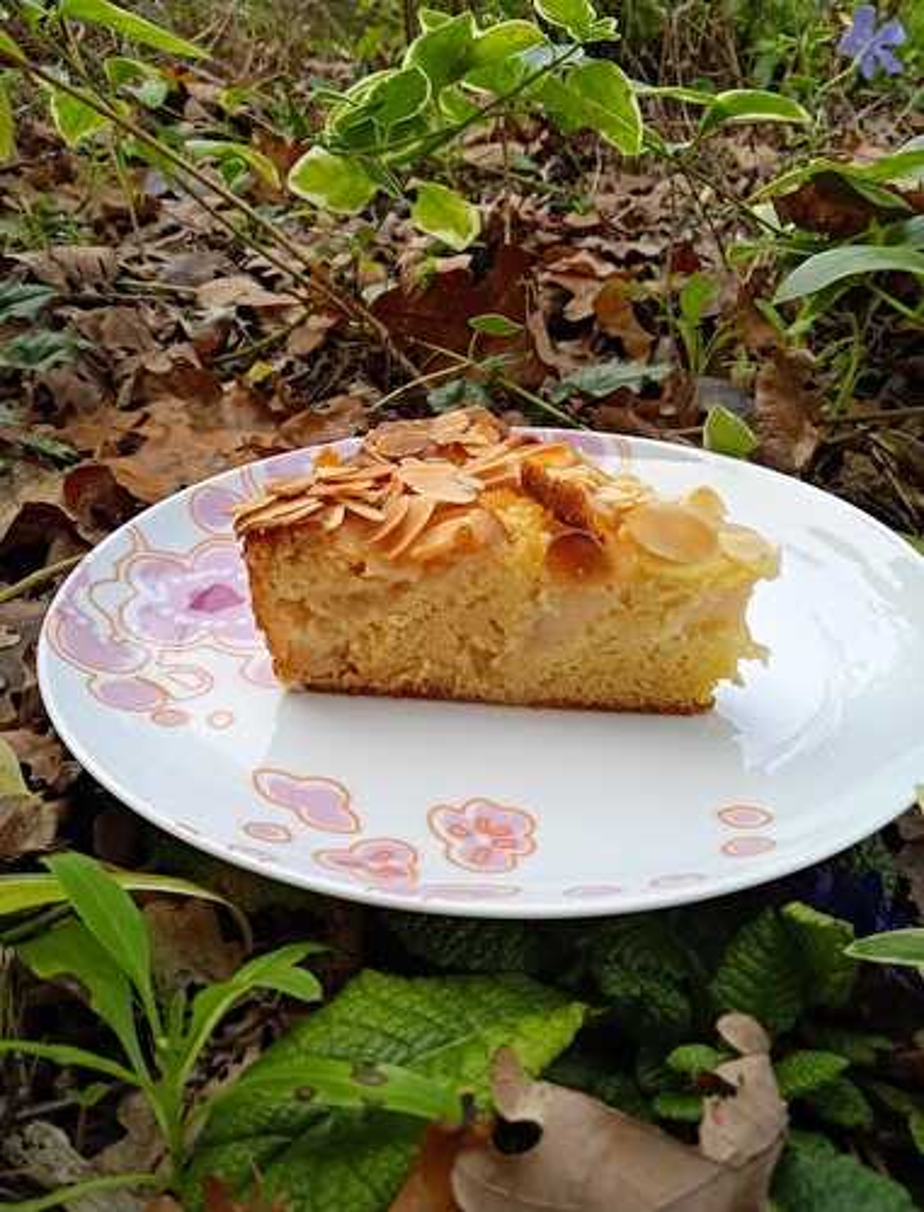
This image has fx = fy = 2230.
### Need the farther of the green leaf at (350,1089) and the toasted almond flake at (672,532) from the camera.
toasted almond flake

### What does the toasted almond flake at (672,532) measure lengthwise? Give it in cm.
2.1

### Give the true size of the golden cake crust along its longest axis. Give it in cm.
11.1

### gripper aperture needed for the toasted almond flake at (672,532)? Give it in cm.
1.2

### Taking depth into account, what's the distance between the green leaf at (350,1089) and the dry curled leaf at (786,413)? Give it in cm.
28.2

